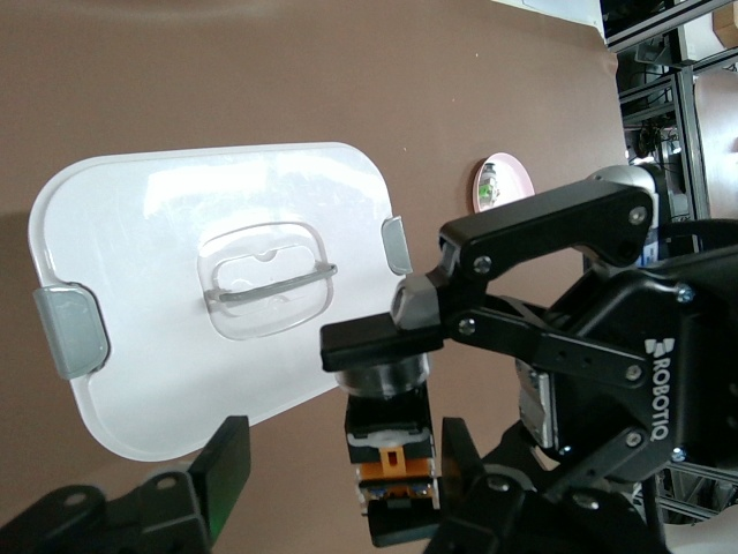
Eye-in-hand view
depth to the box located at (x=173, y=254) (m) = 0.351
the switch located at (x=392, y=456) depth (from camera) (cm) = 15.6
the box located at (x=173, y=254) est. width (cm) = 32.5
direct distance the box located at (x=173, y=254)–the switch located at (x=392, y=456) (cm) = 26.8
